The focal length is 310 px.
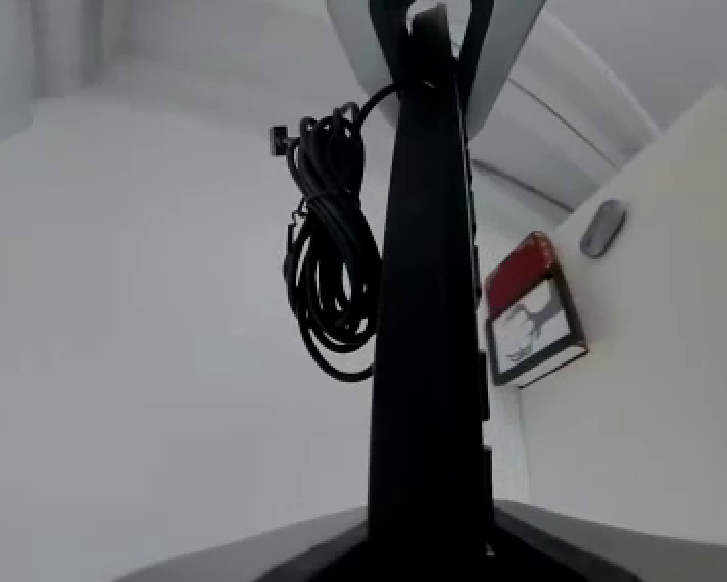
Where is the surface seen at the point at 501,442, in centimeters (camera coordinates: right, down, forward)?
(23.7, 26.4, 46.0)

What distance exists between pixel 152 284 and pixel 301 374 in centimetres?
25.5

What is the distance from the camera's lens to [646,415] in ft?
0.90

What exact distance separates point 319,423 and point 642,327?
47.3 cm

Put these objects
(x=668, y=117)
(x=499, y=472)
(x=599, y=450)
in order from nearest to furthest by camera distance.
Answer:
(x=599, y=450) → (x=499, y=472) → (x=668, y=117)

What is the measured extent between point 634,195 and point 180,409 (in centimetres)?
72.2

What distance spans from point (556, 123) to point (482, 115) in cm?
86.2

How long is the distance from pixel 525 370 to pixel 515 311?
0.375ft

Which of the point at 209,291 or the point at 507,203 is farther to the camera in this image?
the point at 507,203

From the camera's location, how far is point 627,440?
0.29m

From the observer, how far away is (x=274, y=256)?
52.8 centimetres

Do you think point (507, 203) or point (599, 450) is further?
point (507, 203)

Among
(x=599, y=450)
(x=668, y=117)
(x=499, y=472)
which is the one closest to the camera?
(x=599, y=450)

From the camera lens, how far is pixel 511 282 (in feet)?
1.82

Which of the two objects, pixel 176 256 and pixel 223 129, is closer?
pixel 176 256

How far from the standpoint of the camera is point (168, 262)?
455mm

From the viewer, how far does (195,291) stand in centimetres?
44.4

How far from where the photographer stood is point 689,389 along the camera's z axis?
230mm

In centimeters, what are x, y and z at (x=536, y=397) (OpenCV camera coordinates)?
(30.9, 18.8, 47.6)

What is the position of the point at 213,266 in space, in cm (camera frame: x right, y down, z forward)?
(-23.3, -4.2, 47.7)

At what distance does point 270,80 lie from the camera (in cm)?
89.3

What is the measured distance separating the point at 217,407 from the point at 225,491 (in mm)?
103

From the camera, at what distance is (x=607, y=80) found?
1.951 ft
